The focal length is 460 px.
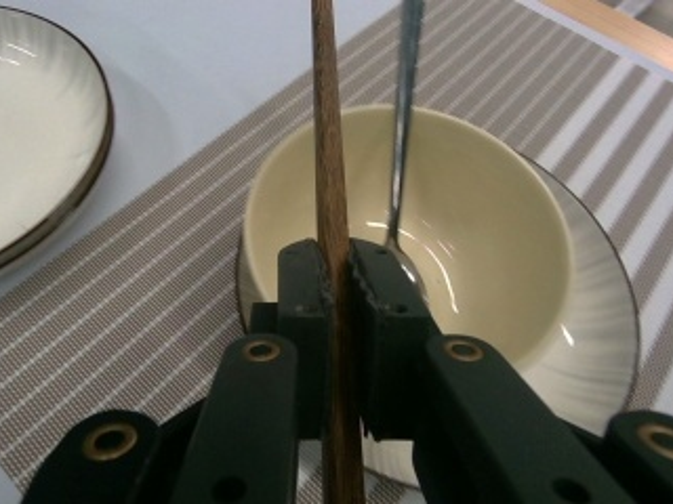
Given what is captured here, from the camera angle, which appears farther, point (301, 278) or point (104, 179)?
point (104, 179)

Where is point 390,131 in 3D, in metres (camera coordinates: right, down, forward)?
(0.023, -0.053, 0.205)

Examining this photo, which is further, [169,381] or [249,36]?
[249,36]

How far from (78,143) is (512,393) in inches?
9.67

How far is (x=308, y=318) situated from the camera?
0.247ft

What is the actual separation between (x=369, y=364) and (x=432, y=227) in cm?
16.1

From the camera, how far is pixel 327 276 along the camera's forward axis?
0.309 ft

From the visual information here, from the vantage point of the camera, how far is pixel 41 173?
0.23 meters

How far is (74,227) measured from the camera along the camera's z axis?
229 millimetres

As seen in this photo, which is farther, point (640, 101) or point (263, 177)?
point (640, 101)

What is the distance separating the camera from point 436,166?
8.45 inches

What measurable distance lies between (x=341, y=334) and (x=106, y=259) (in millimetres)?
178

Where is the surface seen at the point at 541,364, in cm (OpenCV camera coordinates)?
(9.5, 5.2, 22.2)

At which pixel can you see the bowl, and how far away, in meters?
[480, 211], 0.212 meters

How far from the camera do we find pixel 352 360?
3.49 inches

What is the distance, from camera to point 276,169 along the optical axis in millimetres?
181

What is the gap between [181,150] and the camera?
262 millimetres

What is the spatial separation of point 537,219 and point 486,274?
34 mm
